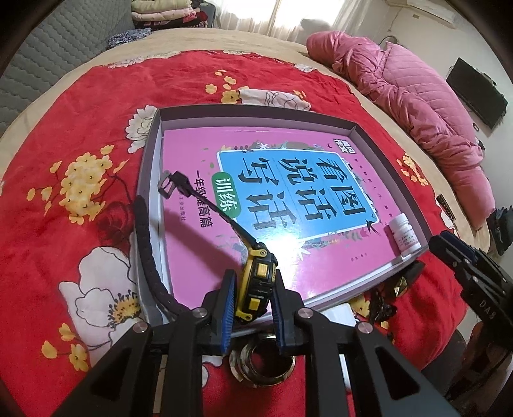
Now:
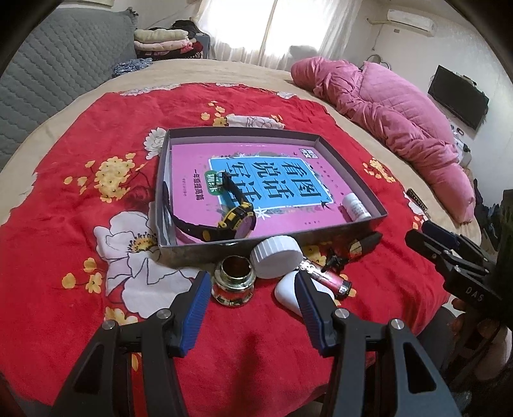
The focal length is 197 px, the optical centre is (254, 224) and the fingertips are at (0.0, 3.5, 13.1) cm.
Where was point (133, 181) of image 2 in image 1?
[109, 191]
